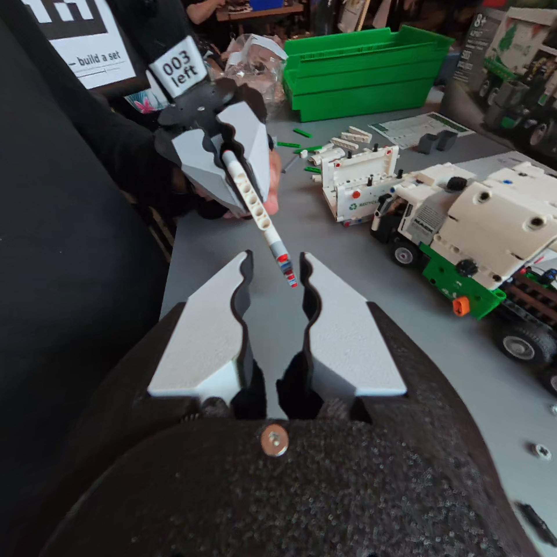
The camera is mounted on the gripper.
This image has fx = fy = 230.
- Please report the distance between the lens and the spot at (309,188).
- 34.7 cm
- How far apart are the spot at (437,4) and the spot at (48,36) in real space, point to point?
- 470.4 cm
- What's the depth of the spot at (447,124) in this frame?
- 43.9 cm
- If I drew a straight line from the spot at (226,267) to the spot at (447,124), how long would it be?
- 55.1 cm
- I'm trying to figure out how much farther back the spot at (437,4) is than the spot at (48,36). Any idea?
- 260.1 cm
